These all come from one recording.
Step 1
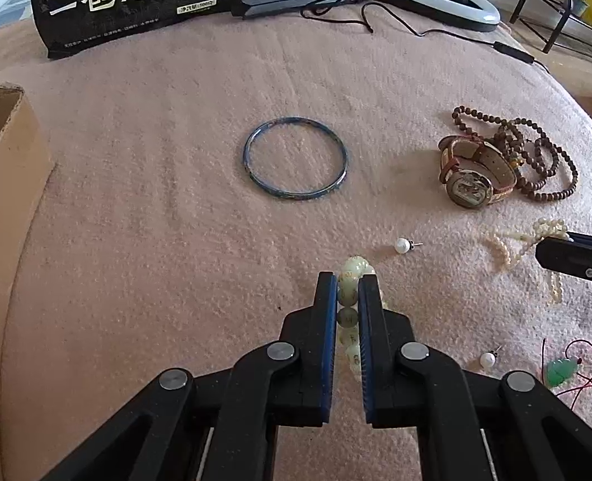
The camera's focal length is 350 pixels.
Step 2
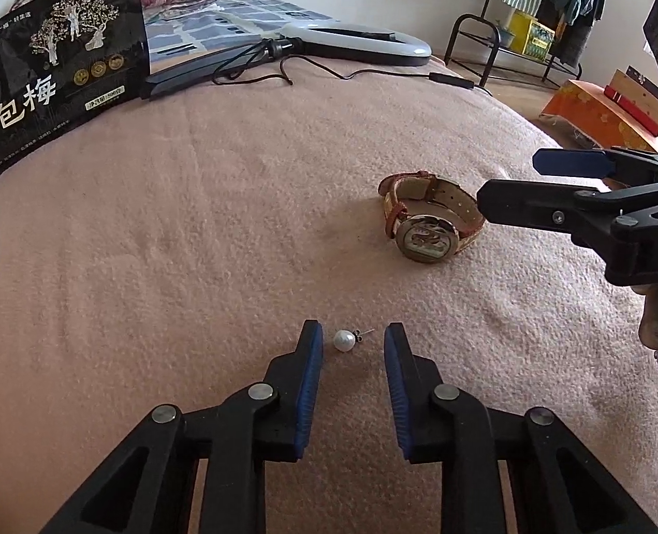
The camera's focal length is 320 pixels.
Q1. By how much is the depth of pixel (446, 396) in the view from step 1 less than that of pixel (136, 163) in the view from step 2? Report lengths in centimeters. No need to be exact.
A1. 13cm

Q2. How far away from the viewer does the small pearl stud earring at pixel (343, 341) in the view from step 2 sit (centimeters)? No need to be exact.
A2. approximately 13cm

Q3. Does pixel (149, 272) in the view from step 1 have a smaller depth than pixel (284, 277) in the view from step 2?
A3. no

